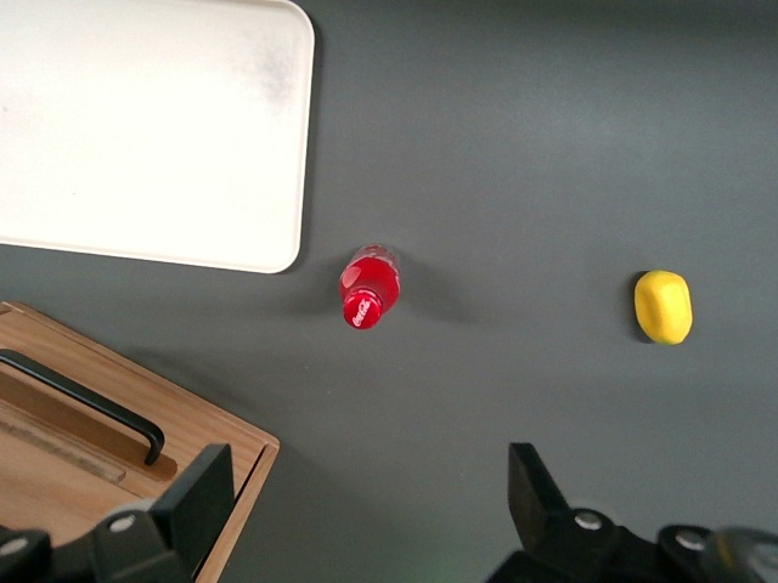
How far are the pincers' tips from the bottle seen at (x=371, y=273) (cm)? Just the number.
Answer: 23.3
